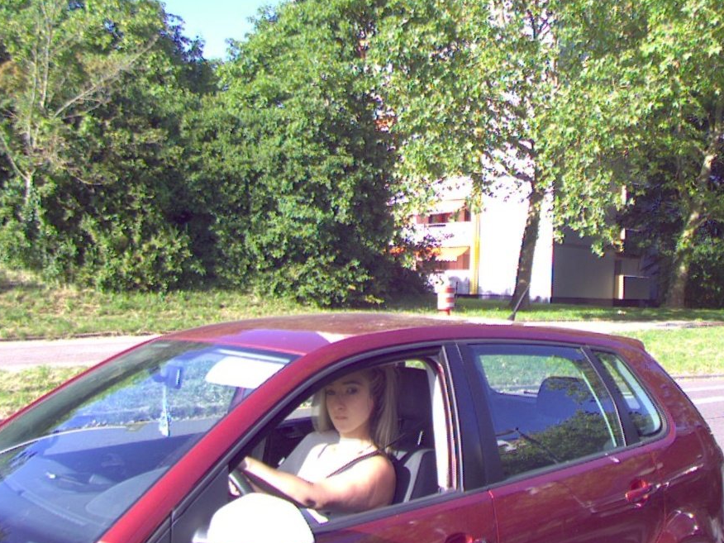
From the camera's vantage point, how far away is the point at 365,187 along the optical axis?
24069 millimetres

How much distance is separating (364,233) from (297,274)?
8.99ft

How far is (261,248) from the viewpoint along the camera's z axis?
22208 mm

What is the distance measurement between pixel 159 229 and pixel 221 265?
1.83 metres

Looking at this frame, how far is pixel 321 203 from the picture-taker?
23.1 metres

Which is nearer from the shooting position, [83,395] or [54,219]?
[83,395]

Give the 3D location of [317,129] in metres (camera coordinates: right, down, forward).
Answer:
(-1.25, -3.81, 23.09)

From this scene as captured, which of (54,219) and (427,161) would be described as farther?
(427,161)

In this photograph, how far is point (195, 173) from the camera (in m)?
22.1

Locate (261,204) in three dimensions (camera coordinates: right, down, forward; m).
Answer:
(-2.75, -1.76, 22.57)

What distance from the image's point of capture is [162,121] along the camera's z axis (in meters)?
23.4

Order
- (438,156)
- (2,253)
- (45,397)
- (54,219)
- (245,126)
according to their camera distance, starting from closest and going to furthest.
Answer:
(45,397), (2,253), (54,219), (438,156), (245,126)

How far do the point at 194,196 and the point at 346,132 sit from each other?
4.72 metres

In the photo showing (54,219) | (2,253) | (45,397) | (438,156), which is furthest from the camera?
(438,156)

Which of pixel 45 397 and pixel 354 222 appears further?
pixel 354 222

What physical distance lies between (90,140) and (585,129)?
12.2 metres

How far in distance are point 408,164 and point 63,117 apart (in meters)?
9.39

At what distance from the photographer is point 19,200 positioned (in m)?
19.6

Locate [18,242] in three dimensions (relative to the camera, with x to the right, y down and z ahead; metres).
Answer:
(-8.00, -0.64, 19.28)

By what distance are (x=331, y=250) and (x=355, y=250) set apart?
0.79 m

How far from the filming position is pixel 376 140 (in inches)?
1139

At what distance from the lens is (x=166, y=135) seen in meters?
20.4

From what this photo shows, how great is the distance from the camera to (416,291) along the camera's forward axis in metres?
26.8
